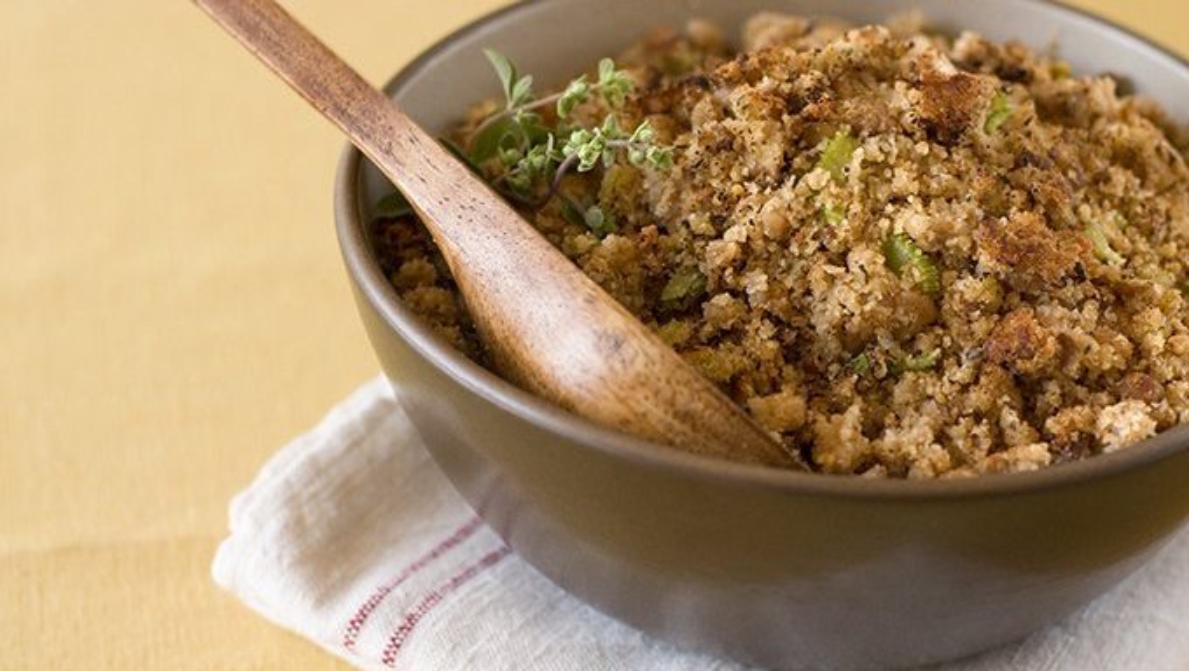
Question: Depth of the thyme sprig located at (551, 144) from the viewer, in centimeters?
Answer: about 53.7 cm

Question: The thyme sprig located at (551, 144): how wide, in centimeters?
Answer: about 4.1 cm

